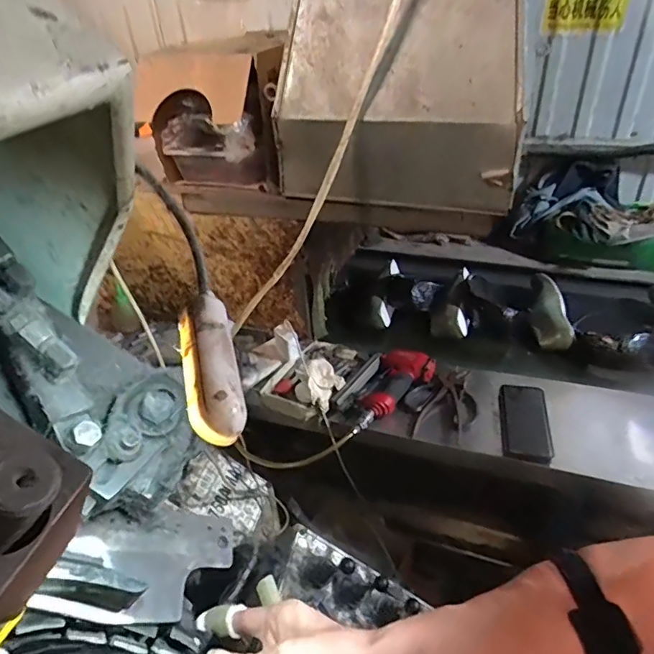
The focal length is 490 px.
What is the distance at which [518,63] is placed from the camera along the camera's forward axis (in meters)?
0.816

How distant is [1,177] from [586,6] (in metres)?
1.414

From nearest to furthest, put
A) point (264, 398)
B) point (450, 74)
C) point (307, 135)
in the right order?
point (450, 74), point (307, 135), point (264, 398)

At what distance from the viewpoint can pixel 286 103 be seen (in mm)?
857

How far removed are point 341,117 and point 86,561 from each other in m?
0.739

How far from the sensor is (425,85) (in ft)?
2.692

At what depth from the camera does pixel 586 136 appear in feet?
4.179

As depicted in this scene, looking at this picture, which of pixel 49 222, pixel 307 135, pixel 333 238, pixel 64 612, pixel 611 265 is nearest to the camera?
pixel 64 612

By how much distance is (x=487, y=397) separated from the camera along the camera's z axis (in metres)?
1.001

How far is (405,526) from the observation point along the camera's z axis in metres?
1.443

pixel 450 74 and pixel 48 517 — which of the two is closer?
pixel 48 517

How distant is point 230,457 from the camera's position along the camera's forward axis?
3.455ft

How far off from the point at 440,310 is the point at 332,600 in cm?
73.5

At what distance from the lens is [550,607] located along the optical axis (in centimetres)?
37.5

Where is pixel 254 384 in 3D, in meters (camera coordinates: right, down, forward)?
(-0.155, 0.121, 1.047)

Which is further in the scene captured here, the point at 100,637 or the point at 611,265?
the point at 611,265

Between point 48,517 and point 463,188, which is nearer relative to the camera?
point 48,517

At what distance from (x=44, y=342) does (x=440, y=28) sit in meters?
0.765

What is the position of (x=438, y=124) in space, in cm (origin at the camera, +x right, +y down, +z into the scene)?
(18.4, -33.2, 81.2)

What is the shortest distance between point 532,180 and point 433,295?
0.483 metres

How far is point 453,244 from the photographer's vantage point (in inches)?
57.26

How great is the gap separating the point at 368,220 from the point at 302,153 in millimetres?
175

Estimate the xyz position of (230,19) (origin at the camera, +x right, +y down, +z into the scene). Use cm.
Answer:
(-21.0, -66.8, 107.2)
